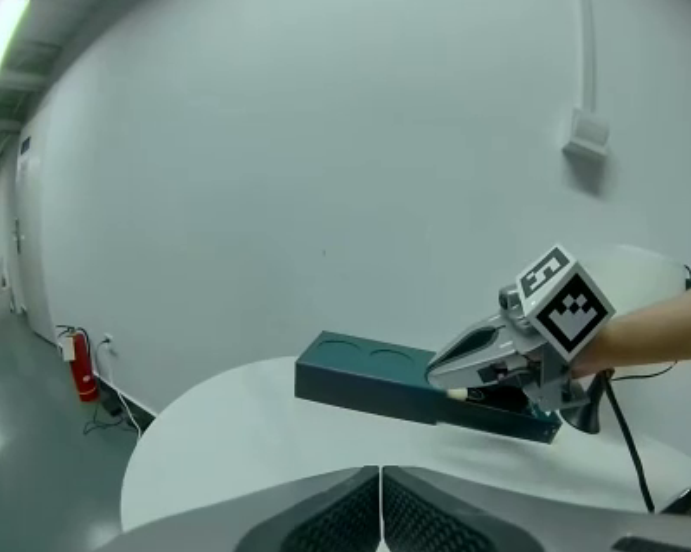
As for the point at (198, 331) and the box at (362, 379), the farther away is the point at (198, 331).
In terms of distance to the camera, between the point at (575, 282) and the point at (426, 270) the larger belongs to the point at (426, 270).
Measured from the camera, the point at (542, 146) is 18.0 inches away.
Comparing the point at (303, 421) with the point at (409, 109), the object at greater depth is the point at (409, 109).
The segment joining the point at (426, 270) and the box at (362, 379) has a length of 11.8 inches.
Straight-line distance, the point at (419, 504) to the point at (575, 282): 8.3 inches.
